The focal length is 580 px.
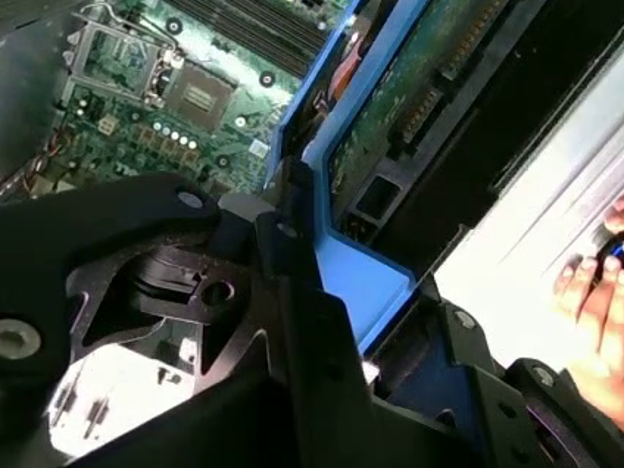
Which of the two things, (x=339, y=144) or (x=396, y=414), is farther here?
(x=339, y=144)

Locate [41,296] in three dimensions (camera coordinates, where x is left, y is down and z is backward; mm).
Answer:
(35, 8, -73)

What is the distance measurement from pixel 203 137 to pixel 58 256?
1.264 feet

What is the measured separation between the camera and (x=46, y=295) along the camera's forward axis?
0.07 m

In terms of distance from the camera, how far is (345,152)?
15.7 cm

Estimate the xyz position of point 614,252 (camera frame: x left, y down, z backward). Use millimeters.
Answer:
(-251, 15, -484)

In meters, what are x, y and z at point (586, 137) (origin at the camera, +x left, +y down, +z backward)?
(-0.219, -0.077, -0.470)

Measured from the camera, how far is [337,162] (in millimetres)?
158

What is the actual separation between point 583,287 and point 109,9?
0.43 m

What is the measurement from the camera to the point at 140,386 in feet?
1.99

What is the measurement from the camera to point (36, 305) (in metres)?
0.07

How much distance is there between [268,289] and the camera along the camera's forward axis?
10.0 cm

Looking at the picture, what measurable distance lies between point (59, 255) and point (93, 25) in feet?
1.19

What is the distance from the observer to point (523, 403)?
10.2 cm

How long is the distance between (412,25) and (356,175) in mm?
39

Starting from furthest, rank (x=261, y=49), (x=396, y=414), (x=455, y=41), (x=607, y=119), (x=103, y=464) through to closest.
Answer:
(x=607, y=119)
(x=261, y=49)
(x=455, y=41)
(x=396, y=414)
(x=103, y=464)

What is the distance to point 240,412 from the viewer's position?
0.252ft

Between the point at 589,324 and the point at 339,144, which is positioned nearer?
the point at 339,144

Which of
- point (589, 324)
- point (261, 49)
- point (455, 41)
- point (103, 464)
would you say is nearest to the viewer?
point (103, 464)

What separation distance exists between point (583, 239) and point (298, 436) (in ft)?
1.65

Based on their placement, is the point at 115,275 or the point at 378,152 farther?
the point at 378,152

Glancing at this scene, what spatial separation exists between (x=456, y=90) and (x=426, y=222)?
0.101 ft

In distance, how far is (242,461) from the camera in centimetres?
7.0
